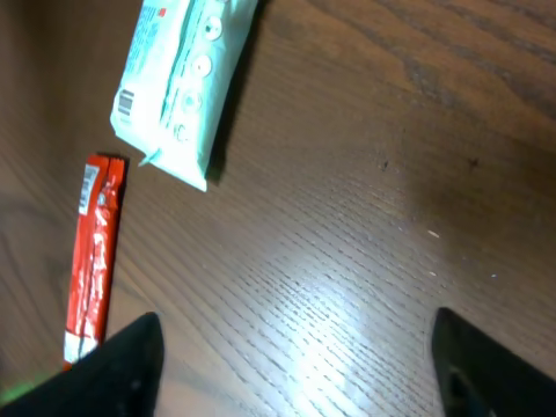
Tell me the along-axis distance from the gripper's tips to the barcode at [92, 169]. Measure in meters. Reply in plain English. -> In the gripper's forward direction, the gap from the tips to the barcode at [92, 169] measures 0.167 meters.
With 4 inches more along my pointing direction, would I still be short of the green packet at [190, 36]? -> yes
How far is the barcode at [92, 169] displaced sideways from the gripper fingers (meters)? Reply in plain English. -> The TCP must translate sideways to align with the barcode at [92, 169], by 0.135 meters to the left.
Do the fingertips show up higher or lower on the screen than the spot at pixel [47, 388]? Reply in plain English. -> In the image, the fingertips appear higher than the spot at pixel [47, 388].
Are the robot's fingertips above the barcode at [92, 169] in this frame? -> No.
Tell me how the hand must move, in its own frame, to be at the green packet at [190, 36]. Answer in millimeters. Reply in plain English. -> The TCP reaches the green packet at [190, 36] after a tool-frame translation of 55 millimeters to the left, 71 millimeters up and 148 millimeters forward.
